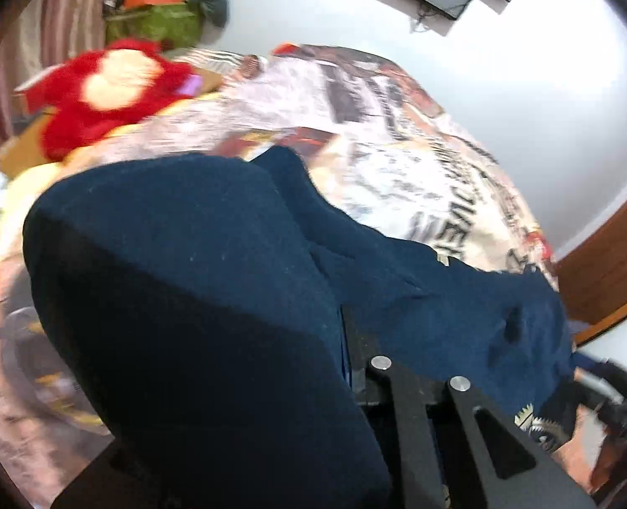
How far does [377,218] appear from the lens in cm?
29.1

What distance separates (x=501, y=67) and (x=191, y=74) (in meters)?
1.417

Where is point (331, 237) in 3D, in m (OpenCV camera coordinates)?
(0.012, -0.012, 0.178)

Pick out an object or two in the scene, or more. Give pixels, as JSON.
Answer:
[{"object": "red plush toy", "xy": [99, 97]}]

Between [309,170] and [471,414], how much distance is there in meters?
0.288

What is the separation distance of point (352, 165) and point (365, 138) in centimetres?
14.6

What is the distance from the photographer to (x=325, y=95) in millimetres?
412

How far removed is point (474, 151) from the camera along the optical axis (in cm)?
52.8

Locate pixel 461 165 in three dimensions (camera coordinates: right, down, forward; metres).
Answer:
(0.273, -0.163, 0.396)

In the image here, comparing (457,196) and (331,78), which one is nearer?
(457,196)

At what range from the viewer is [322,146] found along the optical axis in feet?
1.003

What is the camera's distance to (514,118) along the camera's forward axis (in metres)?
0.962

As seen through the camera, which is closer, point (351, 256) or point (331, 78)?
point (351, 256)

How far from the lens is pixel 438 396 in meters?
0.066

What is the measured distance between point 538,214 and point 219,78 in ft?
6.969

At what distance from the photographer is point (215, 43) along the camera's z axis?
104.5 cm

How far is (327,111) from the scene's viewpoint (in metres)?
0.403

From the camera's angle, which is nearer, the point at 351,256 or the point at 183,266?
the point at 183,266
